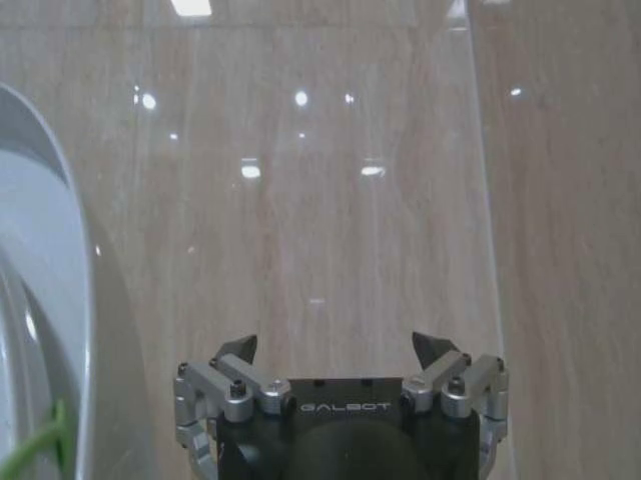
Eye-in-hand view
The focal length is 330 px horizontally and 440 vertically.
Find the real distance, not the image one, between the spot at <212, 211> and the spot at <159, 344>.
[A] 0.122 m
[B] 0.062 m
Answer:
A
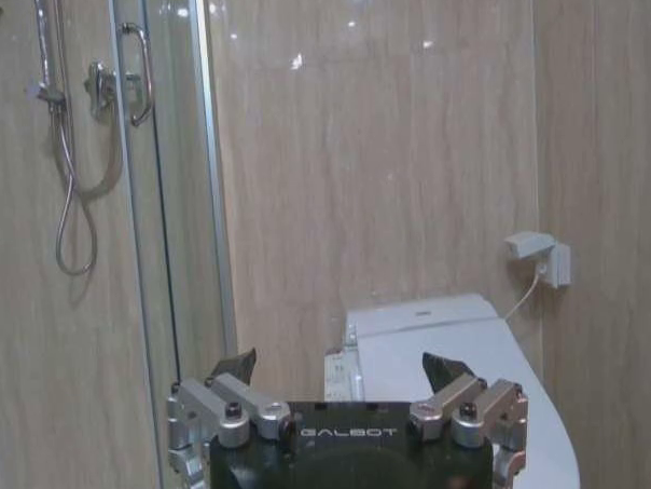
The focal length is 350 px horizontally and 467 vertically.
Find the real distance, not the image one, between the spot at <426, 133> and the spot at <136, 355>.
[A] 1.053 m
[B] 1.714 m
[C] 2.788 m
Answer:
A
